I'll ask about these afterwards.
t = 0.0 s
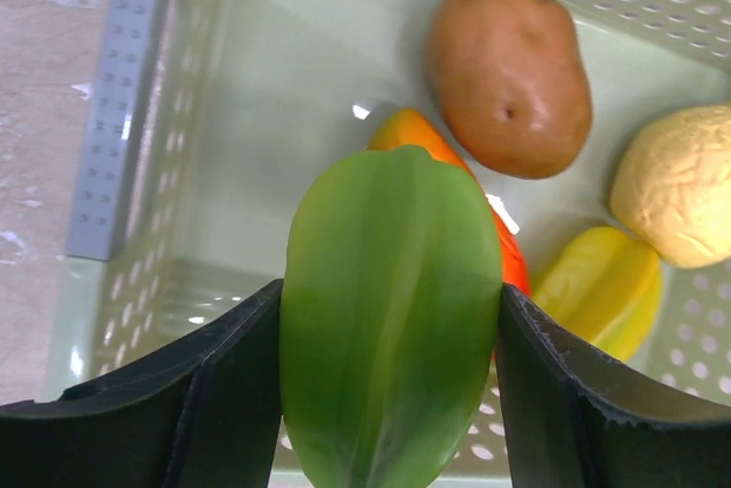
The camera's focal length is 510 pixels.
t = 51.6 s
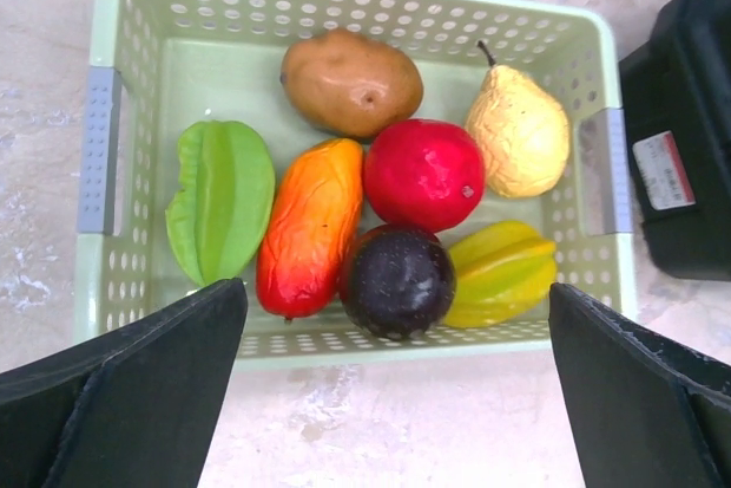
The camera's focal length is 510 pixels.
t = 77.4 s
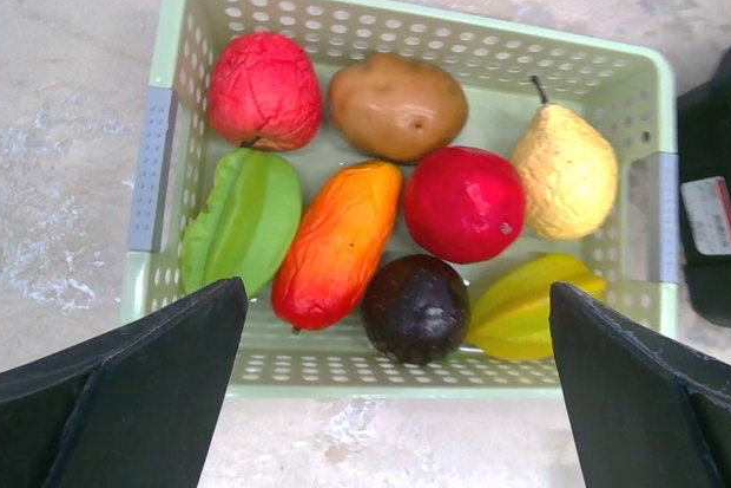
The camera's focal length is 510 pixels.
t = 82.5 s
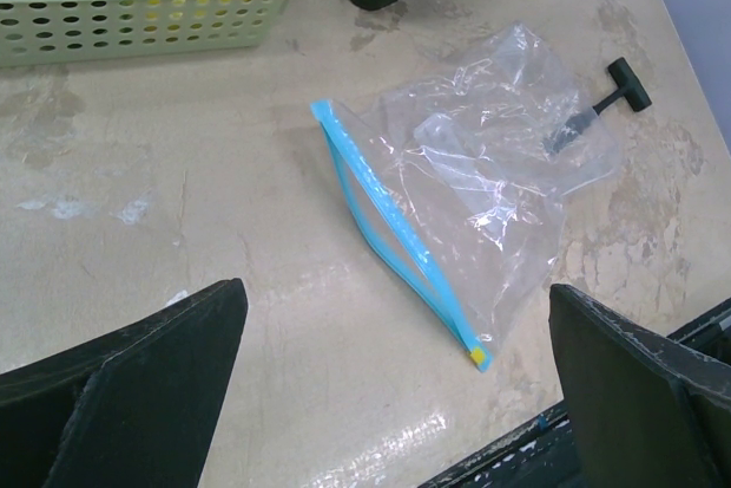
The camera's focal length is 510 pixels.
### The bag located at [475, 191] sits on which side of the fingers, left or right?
right

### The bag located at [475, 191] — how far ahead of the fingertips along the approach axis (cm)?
25.6

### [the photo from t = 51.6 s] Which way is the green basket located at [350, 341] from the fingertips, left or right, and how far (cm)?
left by 3.1

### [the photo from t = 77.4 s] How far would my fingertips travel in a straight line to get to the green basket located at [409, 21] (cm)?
19.2

